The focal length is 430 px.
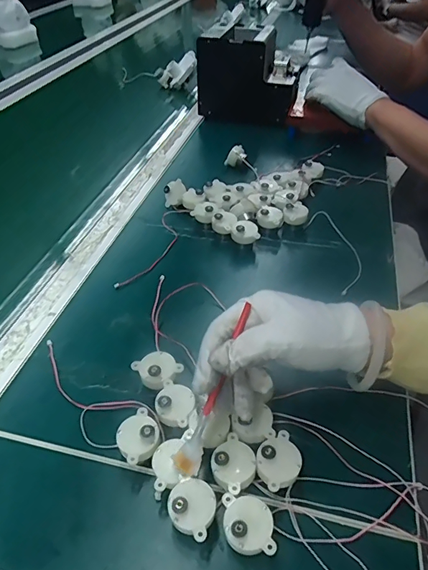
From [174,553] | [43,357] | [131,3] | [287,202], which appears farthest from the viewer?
[131,3]

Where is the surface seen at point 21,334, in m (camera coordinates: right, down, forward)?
(-0.195, 0.050, 0.435)

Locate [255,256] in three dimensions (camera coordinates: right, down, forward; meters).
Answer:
(0.052, -0.036, 0.541)

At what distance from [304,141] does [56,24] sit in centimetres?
145.6

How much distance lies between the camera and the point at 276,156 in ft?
2.53

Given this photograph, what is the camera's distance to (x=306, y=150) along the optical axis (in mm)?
741

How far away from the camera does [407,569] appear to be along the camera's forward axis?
0.28 m

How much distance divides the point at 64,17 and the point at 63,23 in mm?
22

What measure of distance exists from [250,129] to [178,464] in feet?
2.16

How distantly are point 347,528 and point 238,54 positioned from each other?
716 mm

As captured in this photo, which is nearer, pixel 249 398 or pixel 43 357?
pixel 249 398

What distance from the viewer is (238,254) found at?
53.3 centimetres

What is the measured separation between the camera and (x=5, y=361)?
41.0cm

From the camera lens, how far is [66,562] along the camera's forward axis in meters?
0.29

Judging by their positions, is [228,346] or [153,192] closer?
[228,346]

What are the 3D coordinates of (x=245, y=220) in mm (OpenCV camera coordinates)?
(39, -80, 530)

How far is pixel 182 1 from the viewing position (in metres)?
1.76

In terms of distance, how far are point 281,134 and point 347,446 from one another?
0.59 meters

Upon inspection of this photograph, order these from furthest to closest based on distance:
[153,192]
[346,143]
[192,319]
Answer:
[346,143] > [153,192] > [192,319]

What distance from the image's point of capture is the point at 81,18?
1689 mm

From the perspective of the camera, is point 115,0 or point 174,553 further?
point 115,0

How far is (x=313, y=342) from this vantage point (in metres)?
0.29

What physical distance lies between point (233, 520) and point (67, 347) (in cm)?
23.2
